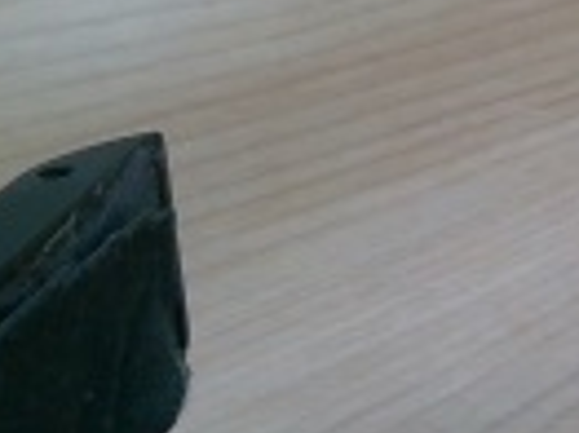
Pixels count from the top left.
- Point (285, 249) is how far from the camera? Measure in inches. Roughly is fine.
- About 6 in
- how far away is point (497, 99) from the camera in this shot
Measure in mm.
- About 170 mm
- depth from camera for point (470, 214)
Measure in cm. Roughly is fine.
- About 15 cm
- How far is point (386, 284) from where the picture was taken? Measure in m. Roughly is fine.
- About 0.15 m
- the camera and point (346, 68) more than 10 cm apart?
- Yes
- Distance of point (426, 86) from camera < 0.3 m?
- Yes
